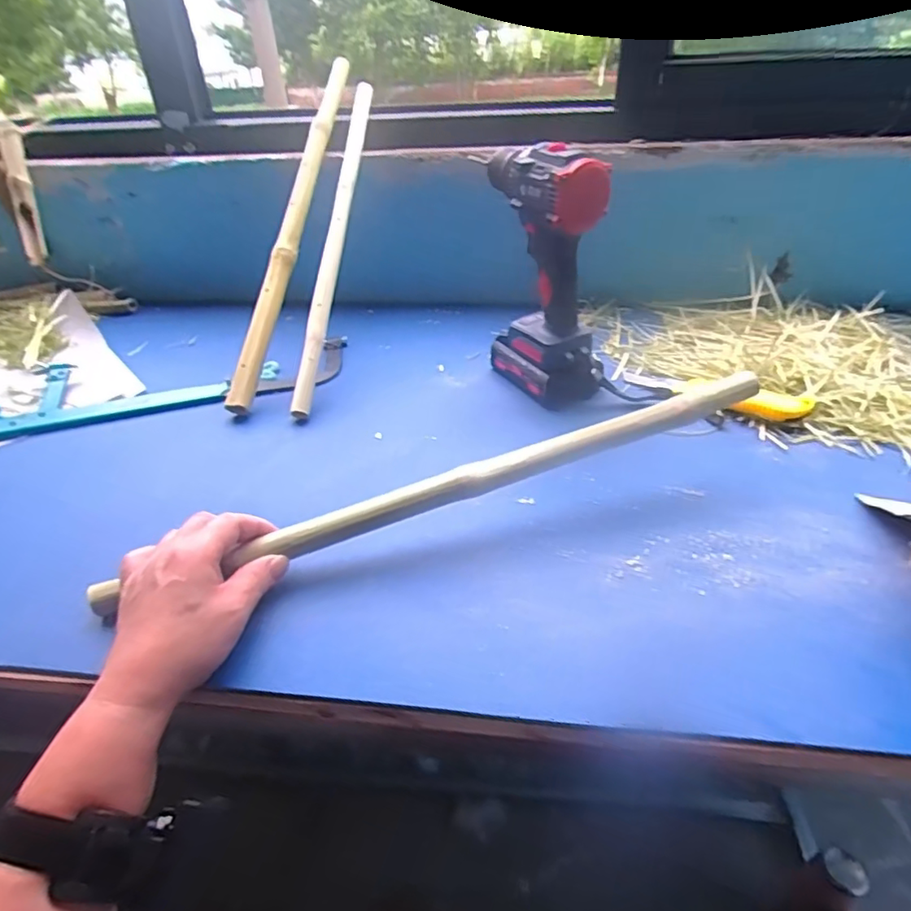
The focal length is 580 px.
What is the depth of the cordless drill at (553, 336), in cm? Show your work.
Edge pixels: (548, 142), (548, 407)
Physical size ≈ 26.5 cm
Size in pixels = 407 − 142 = 265 px
Depth = focal length × physical size / size in pixels = 580 × 26.5 / 265 = 58.0 cm
